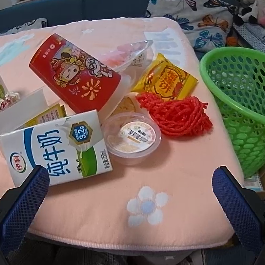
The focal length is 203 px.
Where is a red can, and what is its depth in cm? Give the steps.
Location: (77, 74)
Edges: (58, 96), (87, 53)
Span in the image = √((87 − 58)² + (96 − 53)²) = 52 px
True span ≈ 6.2 cm
Distance = focal length × true span ÷ span in the image = 203 × 6.2 ÷ 52 = 24.2 cm
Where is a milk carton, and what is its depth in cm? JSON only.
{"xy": [57, 147], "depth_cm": 18.6}
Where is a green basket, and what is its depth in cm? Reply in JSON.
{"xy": [258, 102], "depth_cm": 47.1}
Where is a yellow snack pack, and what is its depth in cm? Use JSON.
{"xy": [167, 79], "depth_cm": 30.8}
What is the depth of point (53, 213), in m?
0.18
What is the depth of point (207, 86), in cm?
32.9
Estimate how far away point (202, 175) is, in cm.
21.2
